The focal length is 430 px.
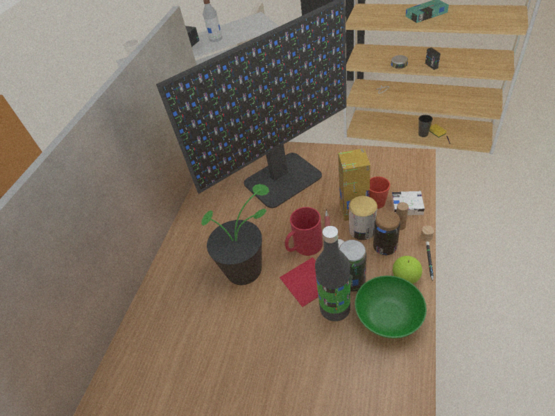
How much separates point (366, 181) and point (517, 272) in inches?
44.68

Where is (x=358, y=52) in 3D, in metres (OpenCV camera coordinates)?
(0.451, -0.869, 2.372)

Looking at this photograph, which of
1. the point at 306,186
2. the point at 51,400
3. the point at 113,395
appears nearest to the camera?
the point at 51,400

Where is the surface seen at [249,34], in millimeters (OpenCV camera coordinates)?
(-143, -886, 2168)

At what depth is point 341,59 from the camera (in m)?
1.248

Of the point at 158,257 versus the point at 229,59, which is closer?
the point at 229,59

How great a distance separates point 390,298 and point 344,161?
36.5 cm

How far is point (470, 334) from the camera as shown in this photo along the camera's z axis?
5.553 feet

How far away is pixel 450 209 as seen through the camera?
2.129 meters

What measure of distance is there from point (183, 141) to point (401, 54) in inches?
65.56

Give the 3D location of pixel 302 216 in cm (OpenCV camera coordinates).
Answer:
(6.8, 2.4, 117.4)

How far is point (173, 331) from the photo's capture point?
3.530 feet

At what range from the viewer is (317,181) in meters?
1.371

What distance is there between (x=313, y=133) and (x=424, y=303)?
72.26 inches

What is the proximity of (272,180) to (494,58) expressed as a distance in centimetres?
151.1

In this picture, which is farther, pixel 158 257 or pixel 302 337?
pixel 158 257

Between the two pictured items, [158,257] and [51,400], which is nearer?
[51,400]

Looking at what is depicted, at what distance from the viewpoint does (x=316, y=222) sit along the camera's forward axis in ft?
3.857

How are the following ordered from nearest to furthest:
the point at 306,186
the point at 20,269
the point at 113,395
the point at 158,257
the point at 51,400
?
the point at 20,269 → the point at 51,400 → the point at 113,395 → the point at 158,257 → the point at 306,186

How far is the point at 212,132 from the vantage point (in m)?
1.108

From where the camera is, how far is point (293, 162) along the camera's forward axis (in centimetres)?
143.1

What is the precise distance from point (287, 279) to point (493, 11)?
1.750 m

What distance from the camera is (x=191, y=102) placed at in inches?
40.14
